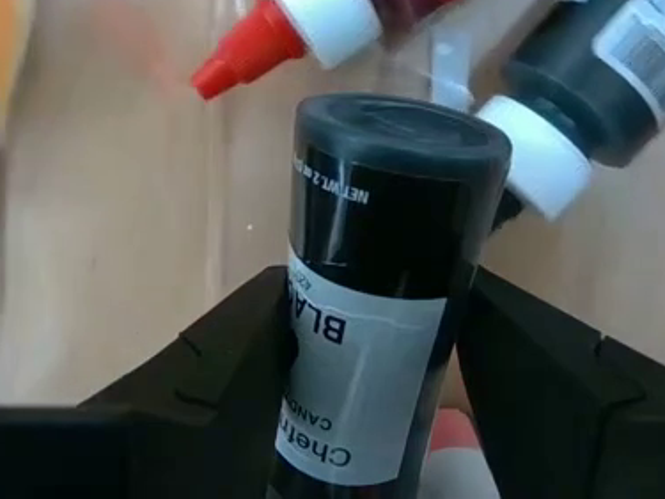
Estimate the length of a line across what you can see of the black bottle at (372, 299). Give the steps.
Real size ≈ 2.5 cm
Opposite edges: (285, 293), (463, 307)
Size in pixels = sqrt((463 - 285)^2 + (307 - 293)^2) = 179 px
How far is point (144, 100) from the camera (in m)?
0.140
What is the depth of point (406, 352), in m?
0.078
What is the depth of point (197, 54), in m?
0.139
